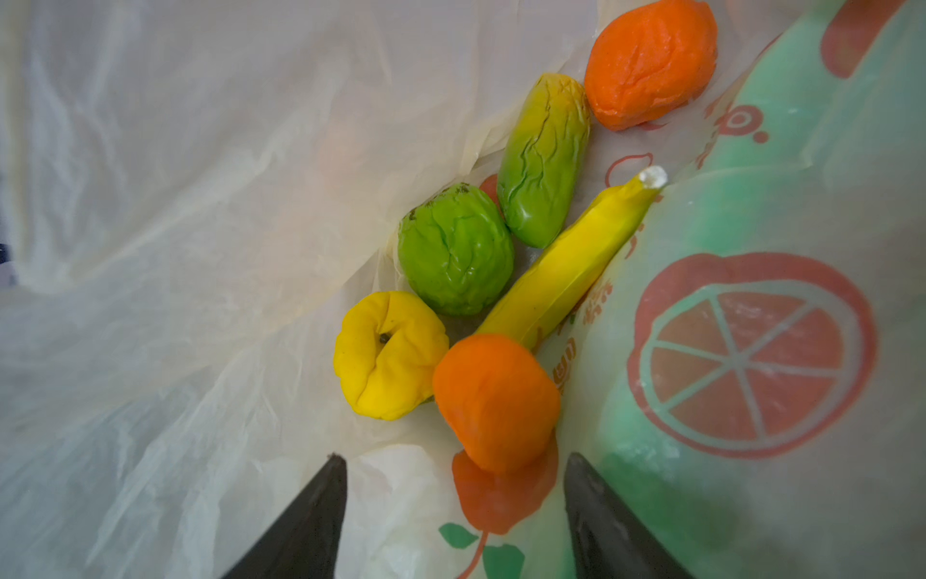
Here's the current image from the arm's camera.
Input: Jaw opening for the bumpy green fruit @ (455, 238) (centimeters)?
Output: 6 cm
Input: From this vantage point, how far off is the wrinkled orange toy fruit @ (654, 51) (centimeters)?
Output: 18 cm
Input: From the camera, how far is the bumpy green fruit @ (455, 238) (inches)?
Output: 7 in
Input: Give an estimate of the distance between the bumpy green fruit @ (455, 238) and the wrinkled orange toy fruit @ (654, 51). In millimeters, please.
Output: 145 mm
